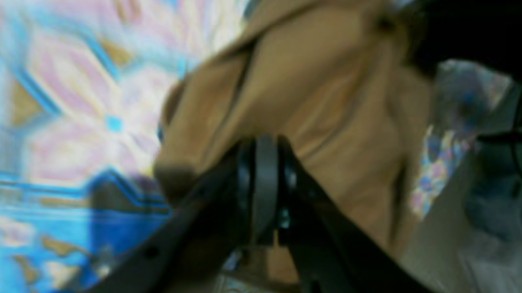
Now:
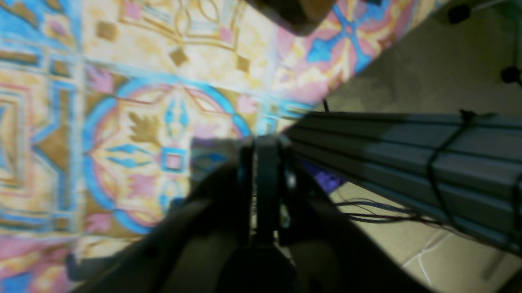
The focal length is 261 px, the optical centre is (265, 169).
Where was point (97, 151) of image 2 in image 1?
out of view
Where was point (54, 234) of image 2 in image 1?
out of view
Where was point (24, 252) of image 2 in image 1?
out of view
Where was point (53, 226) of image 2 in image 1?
out of view
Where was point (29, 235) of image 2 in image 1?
out of view
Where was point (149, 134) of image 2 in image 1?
out of view
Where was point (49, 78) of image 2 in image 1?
out of view
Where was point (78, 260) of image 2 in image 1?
out of view
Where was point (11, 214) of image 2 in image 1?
out of view
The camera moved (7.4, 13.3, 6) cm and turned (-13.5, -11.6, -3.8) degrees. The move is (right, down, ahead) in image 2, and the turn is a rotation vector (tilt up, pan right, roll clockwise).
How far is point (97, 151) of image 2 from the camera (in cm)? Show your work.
Match in image 1: out of view, so can't triangulate
Depth ≈ 13.3 cm
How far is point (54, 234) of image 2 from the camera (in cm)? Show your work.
Match in image 1: out of view, so can't triangulate
Depth ≈ 13.6 cm
